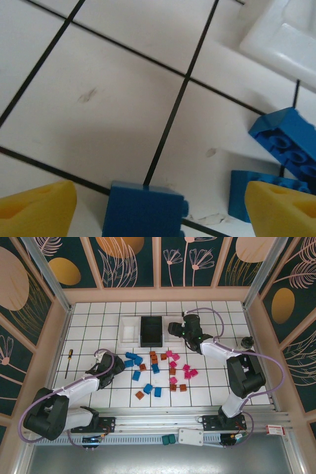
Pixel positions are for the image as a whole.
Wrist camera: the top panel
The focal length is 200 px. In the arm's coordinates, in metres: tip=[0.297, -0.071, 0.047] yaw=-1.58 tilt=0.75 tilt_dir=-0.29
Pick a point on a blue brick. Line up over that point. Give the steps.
Blue brick: pixel (143, 213)
Going straight down, the gripper lands at: (155, 188)
Gap right in the picture ~ -0.006 m
Gap up in the picture ~ -0.012 m
Picture right, in the arm's axes = (cos(yaw), sin(yaw)) = (cos(-1.58), sin(-1.58)) = (-0.009, -1.000)
Picture up, in the arm's axes = (-sin(yaw), cos(yaw)) = (1.000, -0.009)
Move = gap right * picture right + gap up * picture up = -0.006 * (-0.009, -1.000) + (-0.012) * (1.000, -0.009) = (-0.012, 0.006) m
Target = tip + move = (0.297, -0.071) + (-0.012, 0.006) = (0.285, -0.065) m
Distance to move = sqrt((-0.012)**2 + 0.006**2) = 0.013 m
Lined up before moving (within 0.02 m)? 0.013 < 0.02, so yes
